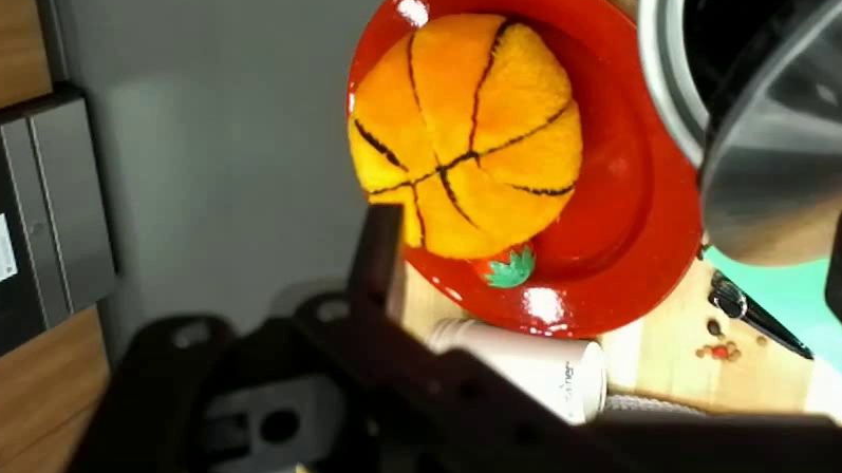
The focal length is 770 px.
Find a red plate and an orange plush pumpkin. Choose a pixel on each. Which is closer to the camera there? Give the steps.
Red plate: at (616, 250), depth ≈ 49.7 cm
Orange plush pumpkin: at (465, 118), depth ≈ 41.3 cm
Compare the depths: 41.3 < 49.7
Answer: orange plush pumpkin
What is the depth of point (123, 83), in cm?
244.0
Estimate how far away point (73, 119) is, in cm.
247.5
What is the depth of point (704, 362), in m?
0.50
